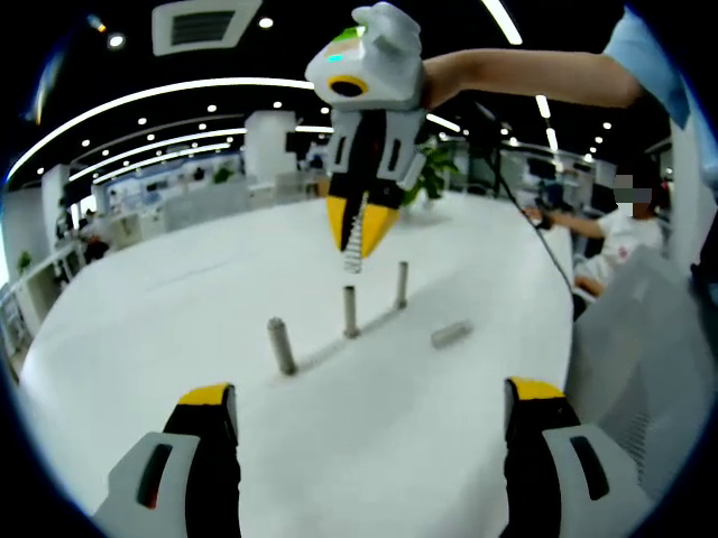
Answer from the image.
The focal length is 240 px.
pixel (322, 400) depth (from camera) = 6.8 inches.
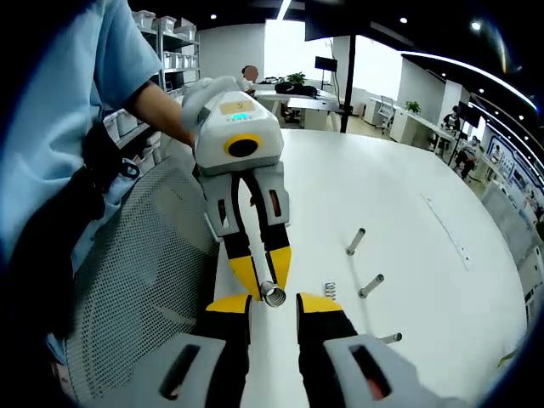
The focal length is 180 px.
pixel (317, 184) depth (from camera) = 17.1 inches.
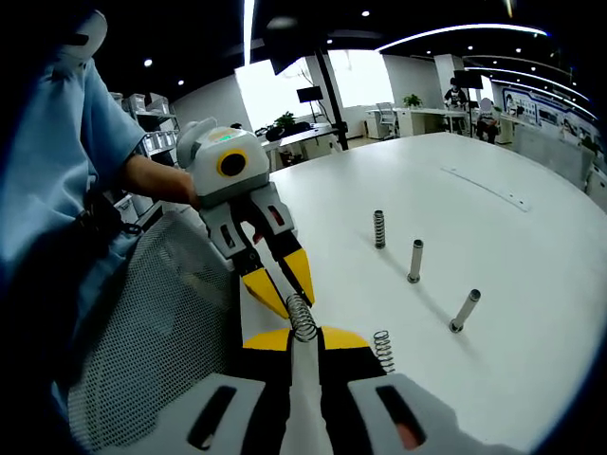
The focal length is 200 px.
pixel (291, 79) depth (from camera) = 134.8 inches.
